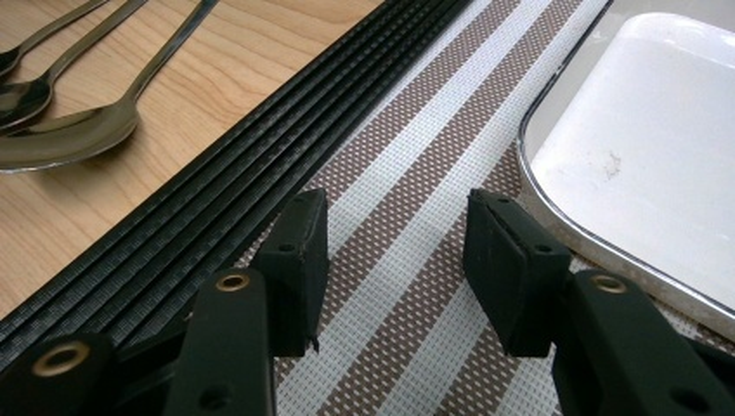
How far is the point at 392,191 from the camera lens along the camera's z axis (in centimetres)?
12.3

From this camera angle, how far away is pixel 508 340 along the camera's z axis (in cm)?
7.1

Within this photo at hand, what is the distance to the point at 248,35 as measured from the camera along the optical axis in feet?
0.540

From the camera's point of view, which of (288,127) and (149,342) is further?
(288,127)

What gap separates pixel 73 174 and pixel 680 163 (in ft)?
0.680

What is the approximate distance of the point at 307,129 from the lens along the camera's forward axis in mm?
134

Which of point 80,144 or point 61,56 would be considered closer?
point 80,144

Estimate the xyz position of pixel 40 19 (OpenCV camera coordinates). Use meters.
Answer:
(-0.149, -0.086, 0.171)

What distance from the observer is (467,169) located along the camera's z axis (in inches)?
5.01

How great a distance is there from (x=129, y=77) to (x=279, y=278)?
0.133m

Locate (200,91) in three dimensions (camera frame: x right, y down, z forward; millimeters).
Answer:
(-65, -46, 147)

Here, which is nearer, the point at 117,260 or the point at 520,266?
the point at 520,266

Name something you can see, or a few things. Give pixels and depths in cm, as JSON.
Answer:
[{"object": "striped mat", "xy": [408, 286], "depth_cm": 10.7}]

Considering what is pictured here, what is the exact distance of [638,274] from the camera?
0.096m

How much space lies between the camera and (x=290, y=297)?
70 millimetres

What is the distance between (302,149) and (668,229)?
0.119 meters

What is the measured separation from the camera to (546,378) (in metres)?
0.095

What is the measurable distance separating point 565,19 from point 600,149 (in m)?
0.075
